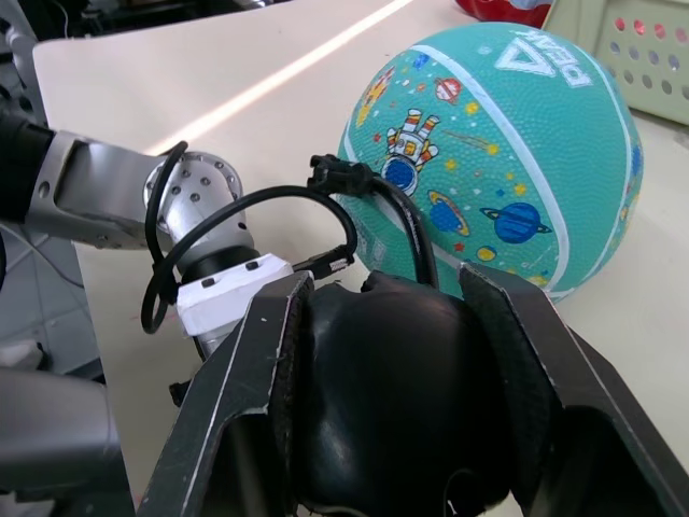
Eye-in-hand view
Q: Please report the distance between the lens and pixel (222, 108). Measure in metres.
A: 0.473 metres
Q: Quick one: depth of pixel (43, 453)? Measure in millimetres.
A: 349 millimetres
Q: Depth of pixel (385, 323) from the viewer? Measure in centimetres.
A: 7.4 centimetres
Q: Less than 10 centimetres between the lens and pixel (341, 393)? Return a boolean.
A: true
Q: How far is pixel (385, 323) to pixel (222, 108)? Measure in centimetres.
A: 46.1 centimetres
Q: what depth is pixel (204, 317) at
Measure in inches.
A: 6.7 inches
